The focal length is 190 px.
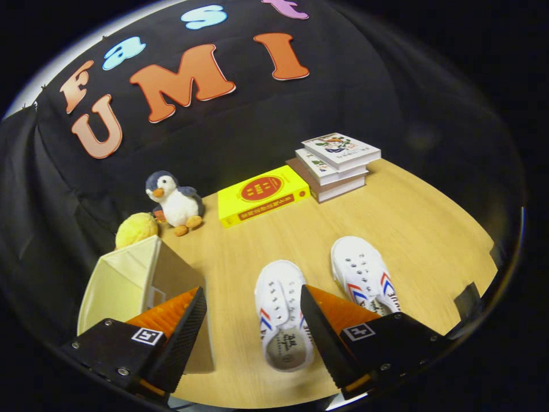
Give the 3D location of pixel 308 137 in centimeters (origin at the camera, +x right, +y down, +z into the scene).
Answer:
(15.4, -33.8, 75.7)

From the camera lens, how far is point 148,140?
2.061 ft

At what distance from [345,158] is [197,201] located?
1.588 ft

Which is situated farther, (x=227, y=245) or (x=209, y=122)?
(x=209, y=122)

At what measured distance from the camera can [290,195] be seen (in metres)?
0.531

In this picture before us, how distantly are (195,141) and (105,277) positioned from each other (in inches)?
25.68

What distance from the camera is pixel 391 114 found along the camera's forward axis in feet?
2.338

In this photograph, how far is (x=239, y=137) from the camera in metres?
0.711

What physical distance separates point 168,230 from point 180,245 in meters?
0.145

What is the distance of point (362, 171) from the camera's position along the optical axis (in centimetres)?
50.6

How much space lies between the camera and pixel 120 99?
0.463 metres

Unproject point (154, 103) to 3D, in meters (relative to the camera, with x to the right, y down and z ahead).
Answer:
(-0.461, -0.488, 0.535)

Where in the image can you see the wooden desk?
(422, 229)

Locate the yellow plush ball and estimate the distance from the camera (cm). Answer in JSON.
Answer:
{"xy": [136, 229], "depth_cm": 47.6}

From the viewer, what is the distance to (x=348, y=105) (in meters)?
0.689

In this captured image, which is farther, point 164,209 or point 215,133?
point 215,133

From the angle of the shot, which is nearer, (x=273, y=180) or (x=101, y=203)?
(x=273, y=180)

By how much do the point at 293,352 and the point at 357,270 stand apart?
171 mm

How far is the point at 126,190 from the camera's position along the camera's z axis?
0.744 m

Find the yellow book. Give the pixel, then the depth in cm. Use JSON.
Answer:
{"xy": [262, 195], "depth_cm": 54.5}
